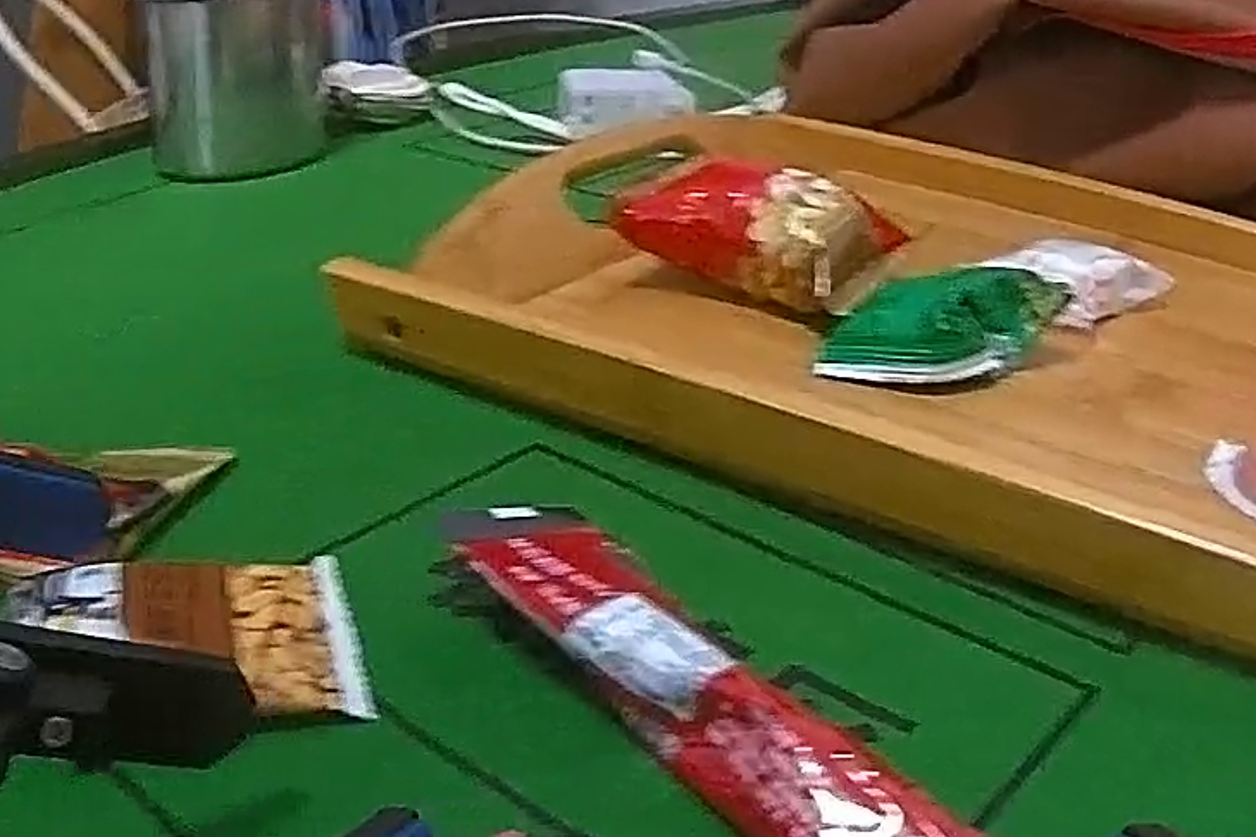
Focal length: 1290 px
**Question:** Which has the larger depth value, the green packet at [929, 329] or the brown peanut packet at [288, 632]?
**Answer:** The green packet lies farther out.

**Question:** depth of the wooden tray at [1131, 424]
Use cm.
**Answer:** About 33.7 cm from the camera.

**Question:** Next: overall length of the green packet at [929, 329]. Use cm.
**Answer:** About 7.0 cm, I think.

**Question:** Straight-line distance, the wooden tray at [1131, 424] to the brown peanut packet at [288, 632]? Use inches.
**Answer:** approx 8.7 in

